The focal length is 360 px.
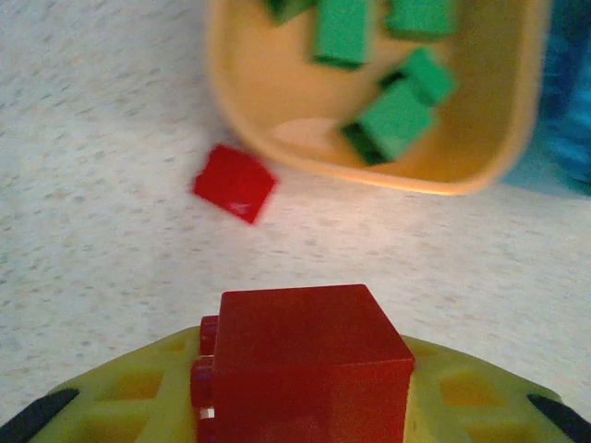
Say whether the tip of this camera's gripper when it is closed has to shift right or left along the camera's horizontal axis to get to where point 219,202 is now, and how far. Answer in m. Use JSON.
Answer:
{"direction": "left", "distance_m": 0.041}

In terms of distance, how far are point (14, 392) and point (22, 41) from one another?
0.594ft

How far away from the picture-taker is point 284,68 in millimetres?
212

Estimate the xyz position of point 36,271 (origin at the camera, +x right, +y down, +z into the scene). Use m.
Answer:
(-0.136, 0.027, 0.187)

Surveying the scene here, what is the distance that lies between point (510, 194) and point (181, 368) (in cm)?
27.0

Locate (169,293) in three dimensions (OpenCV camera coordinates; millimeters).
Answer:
(-72, 41, 204)

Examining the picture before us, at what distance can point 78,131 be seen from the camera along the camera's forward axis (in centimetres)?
18.9

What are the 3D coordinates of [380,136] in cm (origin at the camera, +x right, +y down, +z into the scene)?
(4.7, -4.7, 19.8)

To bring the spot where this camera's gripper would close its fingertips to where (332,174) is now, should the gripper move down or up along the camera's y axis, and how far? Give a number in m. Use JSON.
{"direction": "up", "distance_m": 0.054}

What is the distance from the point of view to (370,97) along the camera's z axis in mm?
228

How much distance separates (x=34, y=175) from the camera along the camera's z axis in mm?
185

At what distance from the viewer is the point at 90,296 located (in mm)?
194

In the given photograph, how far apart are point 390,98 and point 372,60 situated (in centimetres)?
4.4

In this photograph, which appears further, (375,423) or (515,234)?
(515,234)

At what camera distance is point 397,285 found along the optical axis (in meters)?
0.242

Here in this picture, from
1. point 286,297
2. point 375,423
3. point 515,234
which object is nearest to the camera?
point 375,423

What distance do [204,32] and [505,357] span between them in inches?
12.01

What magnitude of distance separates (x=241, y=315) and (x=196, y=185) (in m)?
0.130

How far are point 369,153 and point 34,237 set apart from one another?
192 millimetres

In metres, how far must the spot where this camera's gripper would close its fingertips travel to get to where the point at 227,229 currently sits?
0.129

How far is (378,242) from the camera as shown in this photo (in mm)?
237

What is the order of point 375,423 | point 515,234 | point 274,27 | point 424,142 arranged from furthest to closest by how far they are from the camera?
point 515,234
point 424,142
point 274,27
point 375,423

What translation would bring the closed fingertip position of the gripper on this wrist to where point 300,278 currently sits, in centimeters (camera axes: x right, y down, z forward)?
(0.2, 0.1, 13.1)

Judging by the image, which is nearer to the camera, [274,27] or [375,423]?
[375,423]

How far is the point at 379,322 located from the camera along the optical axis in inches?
2.88

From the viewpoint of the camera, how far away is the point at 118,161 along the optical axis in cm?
19.5

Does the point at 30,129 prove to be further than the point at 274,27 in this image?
No
